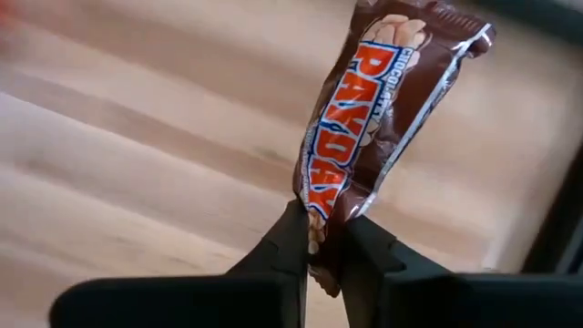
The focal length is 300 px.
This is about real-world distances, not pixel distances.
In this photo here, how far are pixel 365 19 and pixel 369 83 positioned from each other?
0.021 meters

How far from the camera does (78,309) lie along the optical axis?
3.5cm

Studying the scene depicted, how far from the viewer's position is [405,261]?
0.064 m

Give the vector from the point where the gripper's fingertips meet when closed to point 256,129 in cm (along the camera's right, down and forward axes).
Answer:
(-3.5, -3.9, 6.7)

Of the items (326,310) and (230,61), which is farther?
(326,310)

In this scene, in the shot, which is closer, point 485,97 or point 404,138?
point 404,138

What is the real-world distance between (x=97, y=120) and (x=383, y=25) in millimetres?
169

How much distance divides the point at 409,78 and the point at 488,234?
15.5 cm

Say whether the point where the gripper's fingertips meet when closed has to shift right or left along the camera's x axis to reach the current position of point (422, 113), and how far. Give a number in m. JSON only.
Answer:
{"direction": "right", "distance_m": 0.025}

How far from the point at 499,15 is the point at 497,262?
15.1 cm

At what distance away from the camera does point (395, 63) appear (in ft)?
0.271

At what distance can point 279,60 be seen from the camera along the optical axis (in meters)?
0.171

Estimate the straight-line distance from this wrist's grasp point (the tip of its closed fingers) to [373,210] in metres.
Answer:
0.083

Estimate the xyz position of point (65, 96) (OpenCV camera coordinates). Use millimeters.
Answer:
(-136, -40, 171)

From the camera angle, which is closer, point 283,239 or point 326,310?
point 283,239

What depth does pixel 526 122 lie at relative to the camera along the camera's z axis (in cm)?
17.8

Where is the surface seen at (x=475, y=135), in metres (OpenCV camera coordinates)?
(0.108, -0.017, 0.178)

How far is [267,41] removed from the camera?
16.9cm

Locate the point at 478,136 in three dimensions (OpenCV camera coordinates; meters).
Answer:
(0.110, -0.017, 0.178)

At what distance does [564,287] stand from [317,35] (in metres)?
0.162

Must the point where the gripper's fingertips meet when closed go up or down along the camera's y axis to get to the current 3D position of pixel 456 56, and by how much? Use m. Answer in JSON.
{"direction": "up", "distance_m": 0.048}

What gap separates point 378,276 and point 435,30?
0.067 metres

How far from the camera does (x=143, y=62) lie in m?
0.170

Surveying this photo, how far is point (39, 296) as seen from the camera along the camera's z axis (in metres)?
0.187

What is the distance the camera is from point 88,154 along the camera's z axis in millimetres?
176
